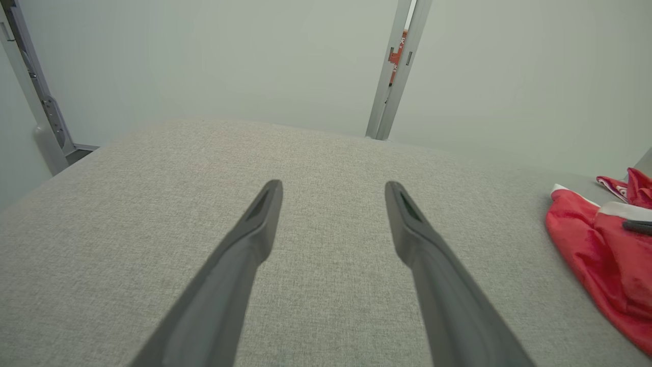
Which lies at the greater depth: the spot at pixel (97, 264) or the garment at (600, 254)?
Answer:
The garment at (600, 254)
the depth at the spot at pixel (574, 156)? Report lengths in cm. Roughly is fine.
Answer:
83 cm
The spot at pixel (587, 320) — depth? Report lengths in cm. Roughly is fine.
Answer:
20 cm
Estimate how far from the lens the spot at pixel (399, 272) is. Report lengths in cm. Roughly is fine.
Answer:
22 cm
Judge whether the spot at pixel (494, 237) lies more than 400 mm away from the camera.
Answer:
No
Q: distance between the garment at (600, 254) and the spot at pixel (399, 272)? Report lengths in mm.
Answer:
208 mm
